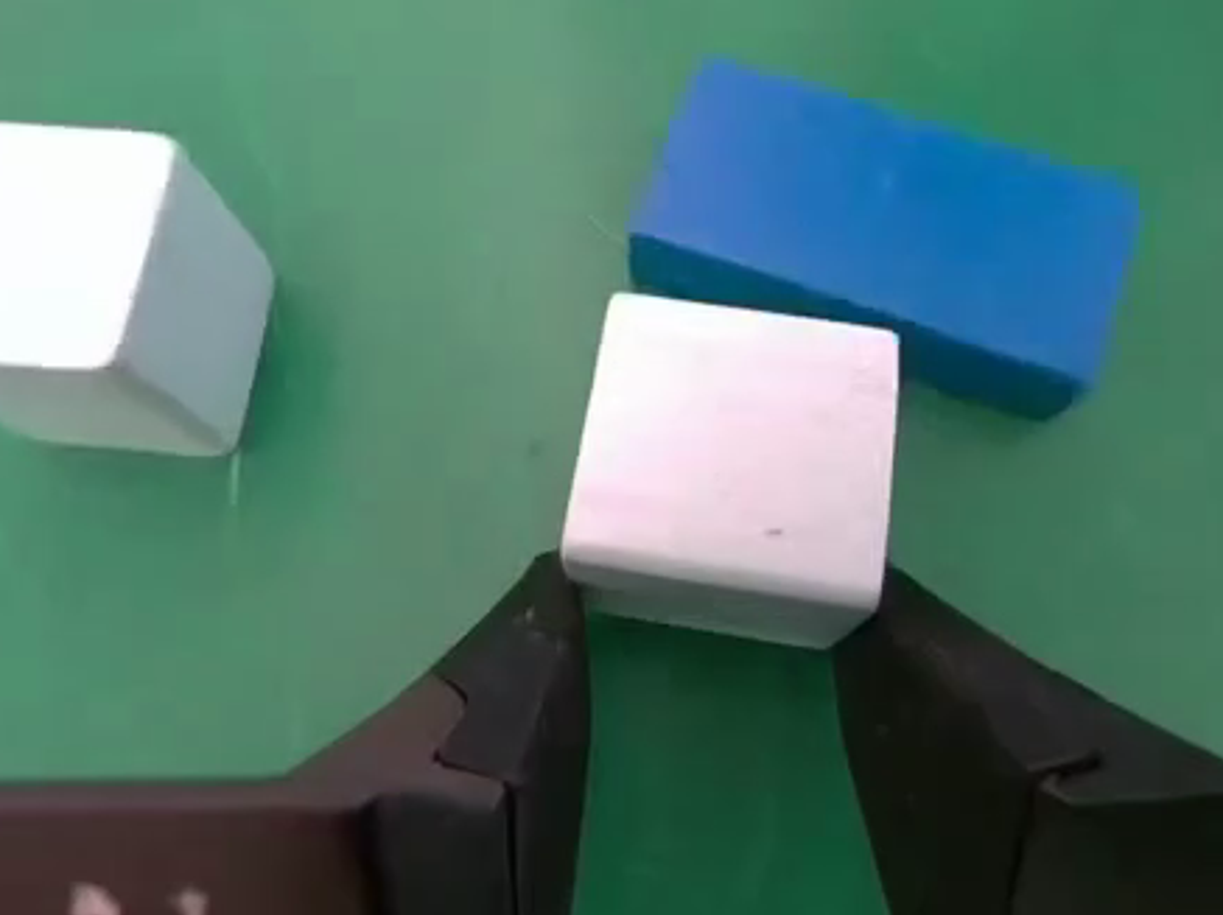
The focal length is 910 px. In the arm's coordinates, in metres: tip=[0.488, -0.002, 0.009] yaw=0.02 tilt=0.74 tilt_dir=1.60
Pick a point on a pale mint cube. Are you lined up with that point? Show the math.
Pale mint cube: at (734, 465)
Going straight down, the gripper lands at: (714, 612)
Offset right in the picture ≈ 0.000 m
Offset up in the picture ≈ 0.009 m
Picture right, in the arm's axes = (cos(yaw), sin(yaw)) = (cos(0.02), sin(0.02)) = (1.000, 0.020)
Picture up, in the arm's axes = (-sin(yaw), cos(yaw)) = (-0.020, 1.000)
Move = offset right × picture right + offset up × picture up = 0.000 × (1.000, 0.020) + 0.009 × (-0.020, 1.000) = (0.000, 0.009) m
Target = tip + move = (0.488, -0.002) + (0.000, 0.009) = (0.488, 0.007) m
Distance to move = √(0.000² + 0.009²) = 0.009 m
Lined up (within 0.02 m)? 0.009 < 0.02, so yes
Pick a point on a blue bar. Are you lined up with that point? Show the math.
Blue bar: at (882, 230)
Going straight down, the gripper lands at: (714, 612)
Offset right in the picture ≈ 0.021 m
Offset up in the picture ≈ 0.045 m
Picture right, in the arm's axes = (cos(yaw), sin(yaw)) = (cos(0.02), sin(0.02)) = (1.000, 0.020)
Picture up, in the arm's axes = (-sin(yaw), cos(yaw)) = (-0.020, 1.000)
Move = offset right × picture right + offset up × picture up = 0.021 × (1.000, 0.020) + 0.045 × (-0.020, 1.000) = (0.020, 0.045) m
Target = tip + move = (0.488, -0.002) + (0.020, 0.045) = (0.508, 0.043) m
Distance to move = √(0.020² + 0.045²) = 0.049 m
Lined up (within 0.02 m)? 0.049 ≥ 0.02, so no
